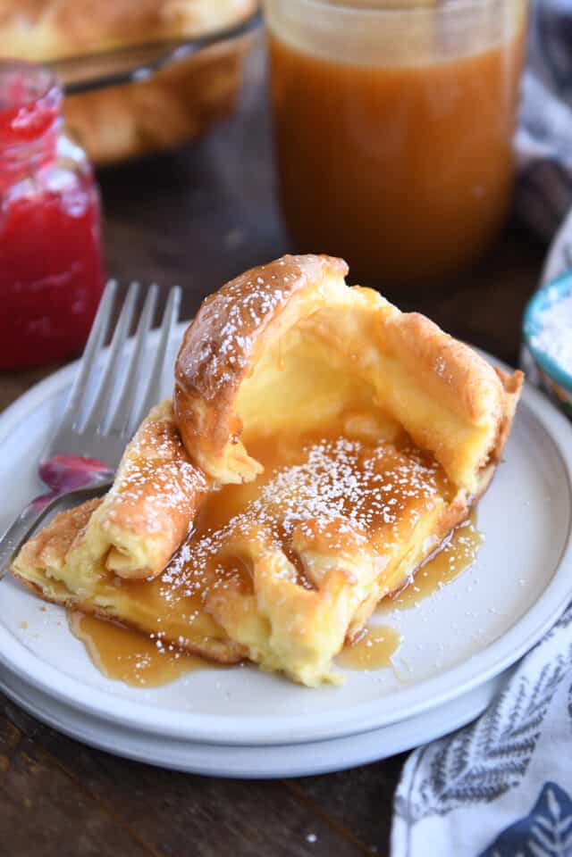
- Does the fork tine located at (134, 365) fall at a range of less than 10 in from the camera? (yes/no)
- No
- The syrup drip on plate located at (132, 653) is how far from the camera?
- Approx. 15.4 in
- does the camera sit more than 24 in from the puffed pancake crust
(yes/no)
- No
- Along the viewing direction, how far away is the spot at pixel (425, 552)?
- Approx. 16.5 in
